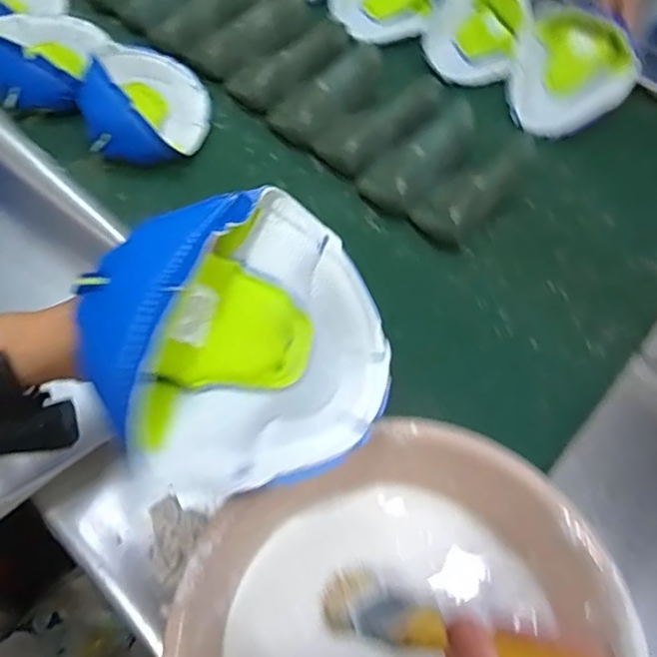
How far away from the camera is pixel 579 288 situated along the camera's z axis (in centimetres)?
74.0

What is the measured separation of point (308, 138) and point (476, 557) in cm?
59.8

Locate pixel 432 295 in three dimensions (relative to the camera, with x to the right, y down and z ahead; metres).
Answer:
(0.126, -0.041, 0.713)

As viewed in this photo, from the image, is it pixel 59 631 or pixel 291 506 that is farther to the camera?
pixel 59 631

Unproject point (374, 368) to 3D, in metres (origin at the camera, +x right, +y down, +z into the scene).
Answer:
(0.032, 0.028, 0.405)

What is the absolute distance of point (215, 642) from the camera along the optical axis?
43.4 centimetres

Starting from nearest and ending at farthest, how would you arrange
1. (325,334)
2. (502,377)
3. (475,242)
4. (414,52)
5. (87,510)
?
(325,334)
(87,510)
(502,377)
(475,242)
(414,52)

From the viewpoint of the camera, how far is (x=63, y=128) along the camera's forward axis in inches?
32.59

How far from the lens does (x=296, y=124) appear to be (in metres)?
0.839

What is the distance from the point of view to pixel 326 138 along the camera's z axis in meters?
0.826

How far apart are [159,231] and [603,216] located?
674 millimetres

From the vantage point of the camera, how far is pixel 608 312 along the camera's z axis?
2.374 feet

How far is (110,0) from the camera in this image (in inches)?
38.76

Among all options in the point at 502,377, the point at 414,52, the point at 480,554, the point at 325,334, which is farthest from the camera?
the point at 414,52

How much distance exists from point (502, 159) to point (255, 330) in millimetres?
558

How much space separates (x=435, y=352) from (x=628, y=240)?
1.063ft

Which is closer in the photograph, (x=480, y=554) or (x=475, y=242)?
(x=480, y=554)

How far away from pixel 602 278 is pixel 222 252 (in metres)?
0.565

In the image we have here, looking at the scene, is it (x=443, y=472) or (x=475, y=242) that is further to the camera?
(x=475, y=242)

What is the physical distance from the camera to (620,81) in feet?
2.827

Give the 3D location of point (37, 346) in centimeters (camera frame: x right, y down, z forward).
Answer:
(-17.3, 1.1, 34.9)

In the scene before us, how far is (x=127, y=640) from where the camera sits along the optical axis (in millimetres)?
556

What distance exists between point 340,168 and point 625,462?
20.01 inches
